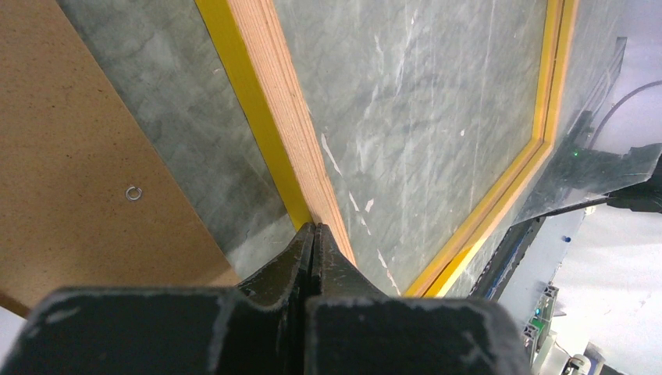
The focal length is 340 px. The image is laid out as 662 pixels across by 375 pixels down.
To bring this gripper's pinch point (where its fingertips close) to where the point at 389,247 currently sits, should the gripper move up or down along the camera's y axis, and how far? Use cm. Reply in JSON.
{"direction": "down", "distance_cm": 2.3}

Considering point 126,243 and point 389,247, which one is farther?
point 389,247

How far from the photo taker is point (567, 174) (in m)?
0.503

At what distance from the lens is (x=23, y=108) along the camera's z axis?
83mm

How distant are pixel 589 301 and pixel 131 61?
2111mm

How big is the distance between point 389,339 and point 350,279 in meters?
0.055

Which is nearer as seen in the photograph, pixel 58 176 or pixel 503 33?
pixel 58 176

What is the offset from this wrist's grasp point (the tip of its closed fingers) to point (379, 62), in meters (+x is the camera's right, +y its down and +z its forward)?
(0.032, -0.083, 0.024)

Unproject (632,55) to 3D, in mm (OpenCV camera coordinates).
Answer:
(558, -248, 615)

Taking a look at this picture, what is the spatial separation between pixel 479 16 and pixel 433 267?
0.641 feet

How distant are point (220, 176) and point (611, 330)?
7.436 feet

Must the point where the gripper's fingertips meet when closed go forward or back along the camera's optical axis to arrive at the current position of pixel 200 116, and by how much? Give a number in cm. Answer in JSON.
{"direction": "back", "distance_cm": 3.2}

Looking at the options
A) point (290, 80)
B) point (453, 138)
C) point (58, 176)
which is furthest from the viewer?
point (453, 138)

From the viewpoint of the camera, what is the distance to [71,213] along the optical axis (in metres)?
0.096

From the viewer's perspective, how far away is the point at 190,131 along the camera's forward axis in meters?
0.117

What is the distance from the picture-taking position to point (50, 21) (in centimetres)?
8.2

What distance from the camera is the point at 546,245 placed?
0.661 m

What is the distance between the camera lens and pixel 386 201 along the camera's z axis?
21.6 cm

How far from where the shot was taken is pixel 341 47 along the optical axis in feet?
0.502

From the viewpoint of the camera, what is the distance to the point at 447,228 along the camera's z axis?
29.8 cm

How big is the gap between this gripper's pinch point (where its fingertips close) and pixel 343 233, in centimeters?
2.4

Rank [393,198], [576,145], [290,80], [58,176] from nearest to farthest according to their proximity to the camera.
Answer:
[58,176] < [290,80] < [393,198] < [576,145]

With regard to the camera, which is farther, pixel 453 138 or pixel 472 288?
pixel 472 288

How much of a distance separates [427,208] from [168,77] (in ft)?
0.672

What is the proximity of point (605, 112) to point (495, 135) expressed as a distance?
0.501 m

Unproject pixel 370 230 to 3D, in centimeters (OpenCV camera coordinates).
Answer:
(2.5, 2.5, 21.3)

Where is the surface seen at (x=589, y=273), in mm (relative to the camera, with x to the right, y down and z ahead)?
(1157, 374, 1484)
